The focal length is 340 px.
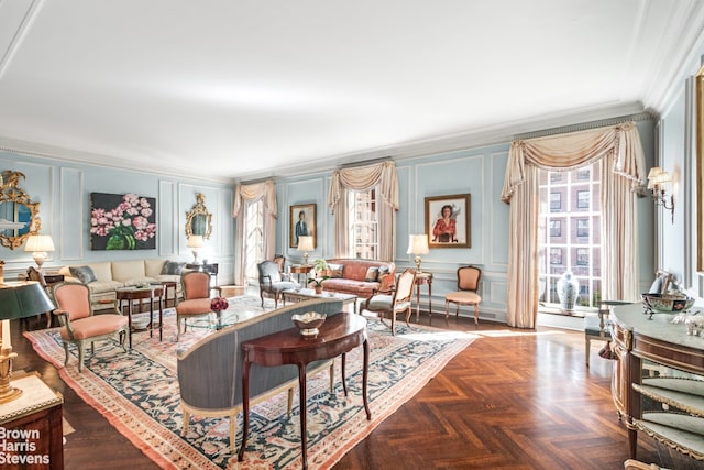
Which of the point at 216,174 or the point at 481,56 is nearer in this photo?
the point at 481,56

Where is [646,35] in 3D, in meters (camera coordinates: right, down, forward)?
(2.37, -1.60, 2.76)

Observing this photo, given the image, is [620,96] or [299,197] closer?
[620,96]

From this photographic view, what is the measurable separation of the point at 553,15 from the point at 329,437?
10.9ft

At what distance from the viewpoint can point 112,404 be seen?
2.60 meters

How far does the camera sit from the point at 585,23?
261 centimetres

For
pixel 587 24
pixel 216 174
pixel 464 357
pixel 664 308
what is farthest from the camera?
pixel 216 174

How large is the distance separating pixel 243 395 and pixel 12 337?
4528 mm

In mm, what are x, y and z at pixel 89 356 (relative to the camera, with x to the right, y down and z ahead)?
(-2778, 1281, 3631)

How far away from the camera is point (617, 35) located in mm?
2781

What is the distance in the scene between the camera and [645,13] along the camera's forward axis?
97.9 inches

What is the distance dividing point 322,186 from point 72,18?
16.6 feet

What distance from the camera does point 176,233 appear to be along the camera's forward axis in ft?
25.6

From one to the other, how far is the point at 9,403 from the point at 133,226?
6.44 metres

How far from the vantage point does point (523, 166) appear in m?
4.81

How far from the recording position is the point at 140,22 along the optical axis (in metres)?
2.57

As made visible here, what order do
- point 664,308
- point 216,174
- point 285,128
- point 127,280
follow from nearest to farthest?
point 664,308 → point 285,128 → point 127,280 → point 216,174

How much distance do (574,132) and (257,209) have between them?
6.94m

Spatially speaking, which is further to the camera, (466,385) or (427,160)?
(427,160)

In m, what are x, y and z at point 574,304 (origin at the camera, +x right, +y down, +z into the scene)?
(3.19, 0.99, 4.91)

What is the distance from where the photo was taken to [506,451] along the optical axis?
2066 mm

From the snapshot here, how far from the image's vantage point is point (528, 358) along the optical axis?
3625 mm

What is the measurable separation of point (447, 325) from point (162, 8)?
4.72m
